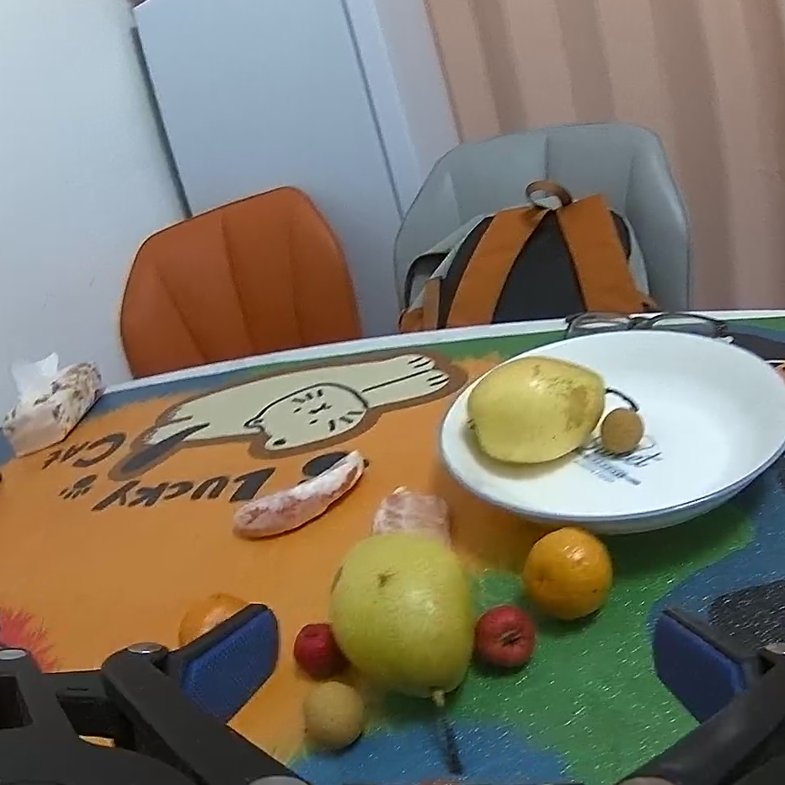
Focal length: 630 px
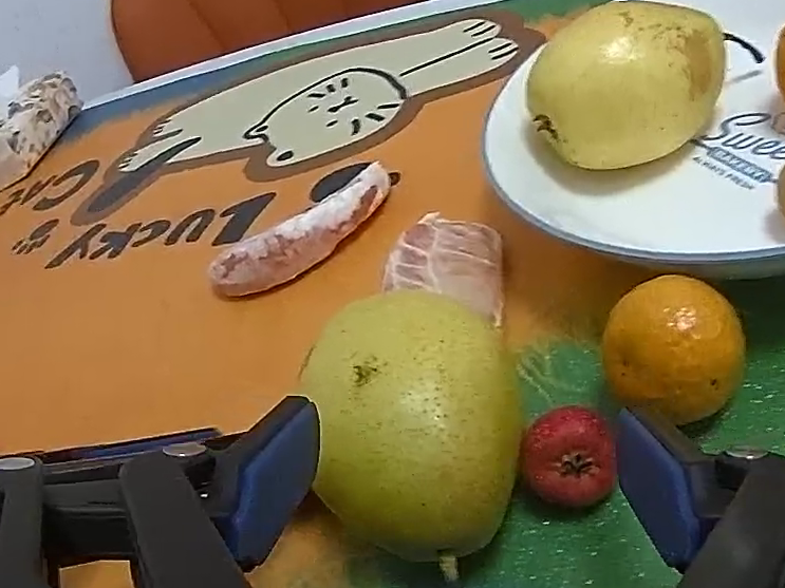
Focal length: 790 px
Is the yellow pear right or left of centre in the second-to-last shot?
Right
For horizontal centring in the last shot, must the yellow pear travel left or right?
Left
